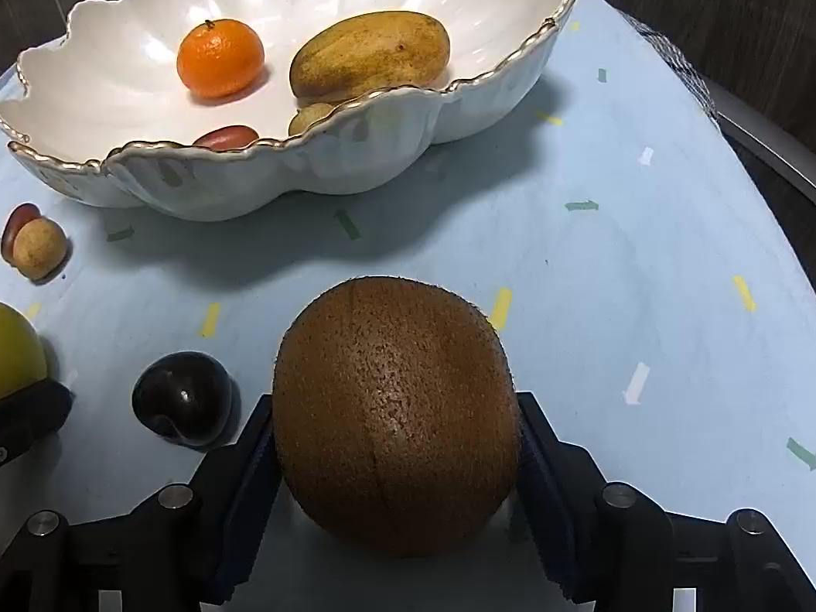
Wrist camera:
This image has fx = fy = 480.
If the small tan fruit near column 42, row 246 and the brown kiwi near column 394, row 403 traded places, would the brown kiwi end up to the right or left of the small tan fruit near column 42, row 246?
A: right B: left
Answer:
B
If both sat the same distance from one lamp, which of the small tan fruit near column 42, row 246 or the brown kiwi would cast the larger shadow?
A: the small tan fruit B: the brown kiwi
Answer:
B
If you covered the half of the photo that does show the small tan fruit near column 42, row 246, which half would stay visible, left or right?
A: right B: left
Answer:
A
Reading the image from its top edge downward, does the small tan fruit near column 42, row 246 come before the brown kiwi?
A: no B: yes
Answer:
B
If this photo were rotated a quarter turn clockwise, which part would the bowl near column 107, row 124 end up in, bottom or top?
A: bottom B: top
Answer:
B
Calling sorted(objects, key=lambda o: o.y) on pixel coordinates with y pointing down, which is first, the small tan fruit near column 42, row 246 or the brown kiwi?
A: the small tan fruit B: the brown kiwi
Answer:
A
